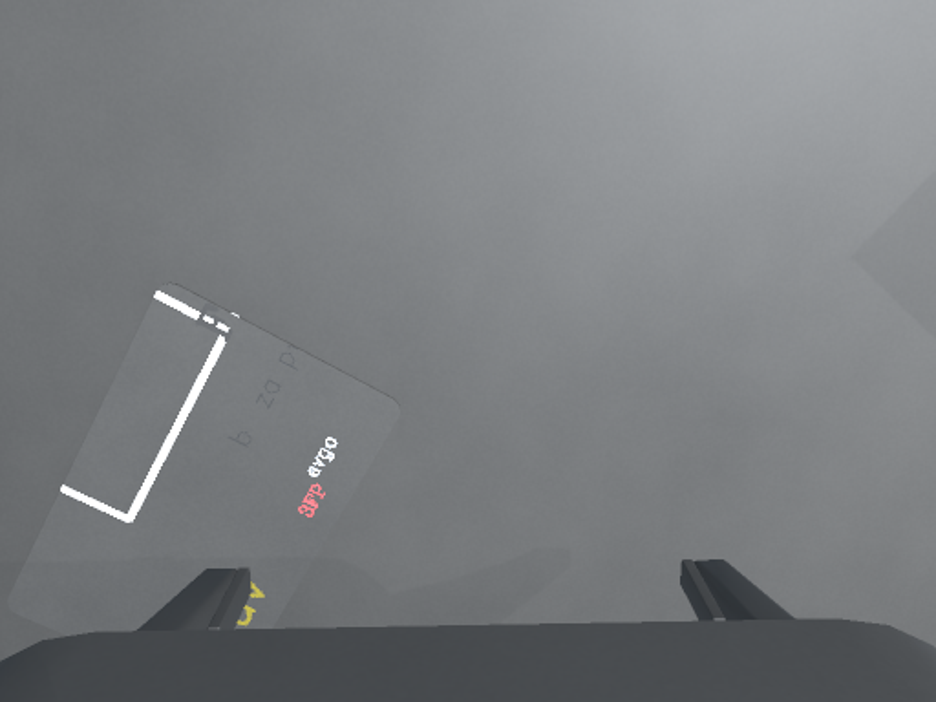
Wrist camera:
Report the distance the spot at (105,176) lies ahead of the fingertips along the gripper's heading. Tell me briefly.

Approx. 2.4 centimetres.

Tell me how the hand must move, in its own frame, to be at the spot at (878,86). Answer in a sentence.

7.8 centimetres to the right, 8.6 centimetres up and 2.7 centimetres forward to get there.

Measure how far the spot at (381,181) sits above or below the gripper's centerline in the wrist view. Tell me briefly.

6.9 centimetres up.

